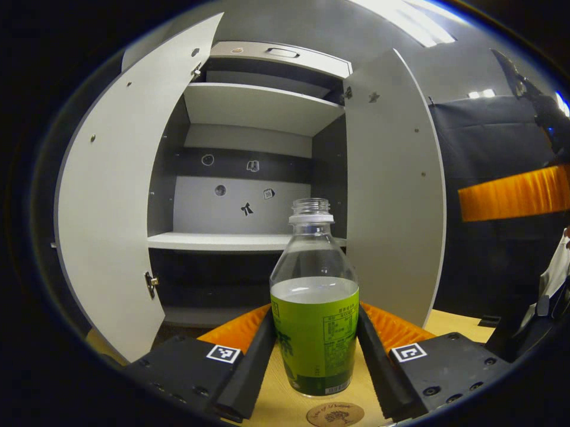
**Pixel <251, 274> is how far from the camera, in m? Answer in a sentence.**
The estimated depth of pixel <251, 274> from the camera is 0.630 meters.

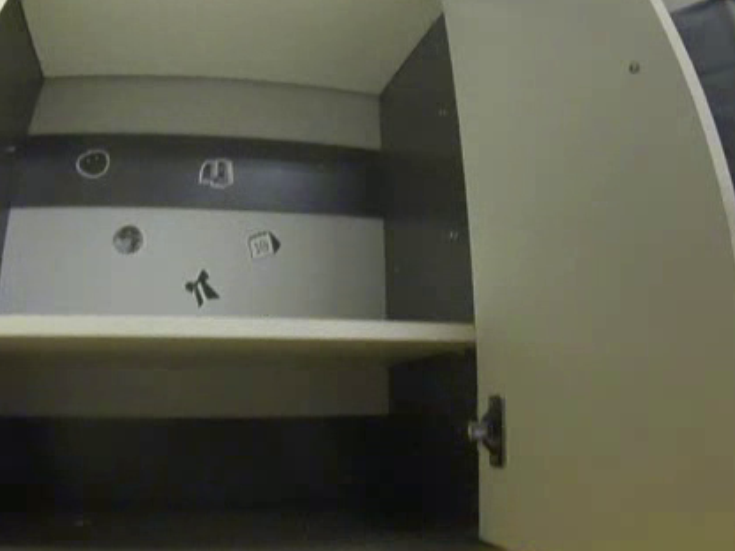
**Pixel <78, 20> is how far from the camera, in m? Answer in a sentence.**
The estimated depth of pixel <78, 20> from the camera is 0.571 meters.

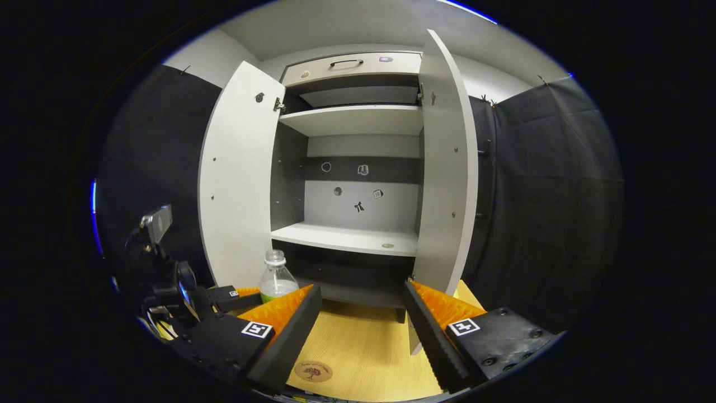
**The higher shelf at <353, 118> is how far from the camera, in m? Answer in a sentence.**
The estimated depth of the higher shelf at <353, 118> from the camera is 0.532 meters.

